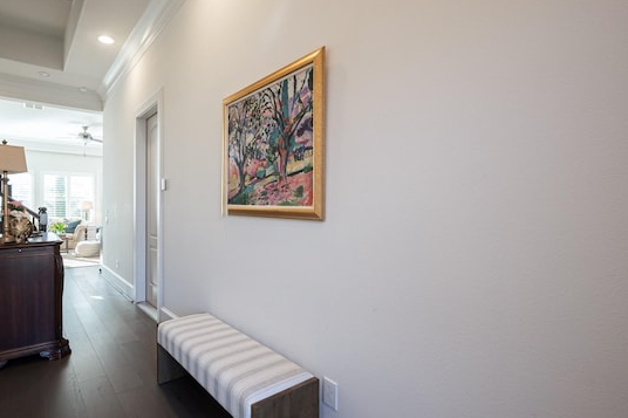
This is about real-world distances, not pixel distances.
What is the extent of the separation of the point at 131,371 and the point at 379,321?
6.84 ft

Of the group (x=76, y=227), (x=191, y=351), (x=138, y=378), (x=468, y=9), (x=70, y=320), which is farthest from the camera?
(x=76, y=227)

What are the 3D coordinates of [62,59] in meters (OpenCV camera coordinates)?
(-3.39, -2.02, 4.47)

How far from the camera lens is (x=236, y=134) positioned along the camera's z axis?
7.17 feet

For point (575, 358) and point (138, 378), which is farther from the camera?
point (138, 378)

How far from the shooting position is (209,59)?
255cm

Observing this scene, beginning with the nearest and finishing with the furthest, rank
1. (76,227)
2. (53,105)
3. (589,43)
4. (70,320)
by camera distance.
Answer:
1. (589,43)
2. (70,320)
3. (53,105)
4. (76,227)

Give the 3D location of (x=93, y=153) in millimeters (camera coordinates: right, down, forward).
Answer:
(-6884, -1713, 10354)

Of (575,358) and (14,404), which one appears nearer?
(575,358)

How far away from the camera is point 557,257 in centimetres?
92

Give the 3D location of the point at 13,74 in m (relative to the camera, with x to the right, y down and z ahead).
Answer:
(-4.29, -1.92, 4.71)

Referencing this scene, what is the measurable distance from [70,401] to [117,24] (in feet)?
11.3

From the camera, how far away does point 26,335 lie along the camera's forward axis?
2.58 meters

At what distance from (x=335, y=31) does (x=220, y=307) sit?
74.8 inches

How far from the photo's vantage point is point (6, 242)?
8.53 ft

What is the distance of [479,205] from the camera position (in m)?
1.06

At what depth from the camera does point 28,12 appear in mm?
3827

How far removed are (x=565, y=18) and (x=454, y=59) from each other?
11.6 inches

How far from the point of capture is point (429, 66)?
3.89 feet

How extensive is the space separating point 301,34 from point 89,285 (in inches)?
203

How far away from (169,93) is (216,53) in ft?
3.27

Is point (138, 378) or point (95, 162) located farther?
point (95, 162)

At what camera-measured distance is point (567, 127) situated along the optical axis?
0.90 meters
